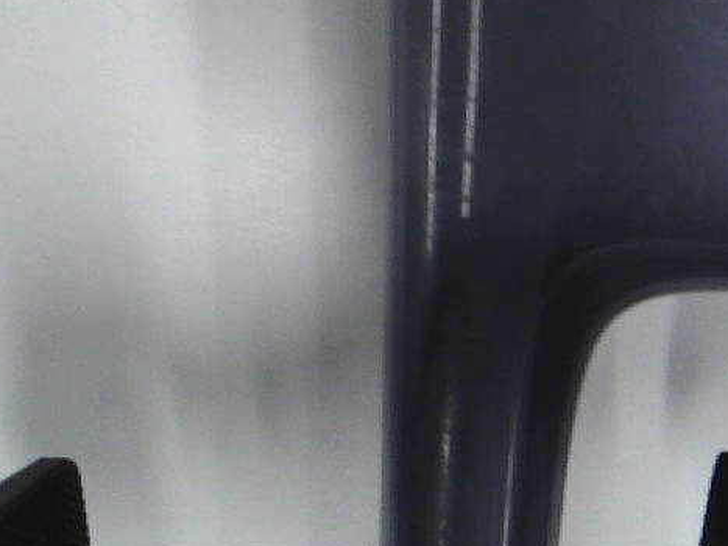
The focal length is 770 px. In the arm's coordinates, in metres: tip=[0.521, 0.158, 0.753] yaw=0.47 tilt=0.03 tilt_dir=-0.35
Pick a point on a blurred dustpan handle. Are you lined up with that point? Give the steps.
Blurred dustpan handle: pixel (465, 437)
Spot straight below the gripper: (389, 394)
Offset right in the image ≈ 0.016 m
Offset up in the image ≈ -0.008 m
Image right, in the arm's axes = (cos(yaw), sin(yaw)) = (cos(0.47), sin(0.47)) = (0.892, 0.453)
Image up, in the arm's axes = (-sin(yaw), cos(yaw)) = (-0.453, 0.892)
Move = offset right * image right + offset up * image up = 0.016 * (0.892, 0.453) + (-0.008) * (-0.453, 0.892) = (0.018, 0.000) m
Goal = tip + move = (0.521, 0.158) + (0.018, 0.000) = (0.539, 0.158) m
Distance to move = sqrt(0.018^2 + 0.000^2) = 0.018 m
Lined up (within 0.02 m)? 0.018 < 0.02, so yes
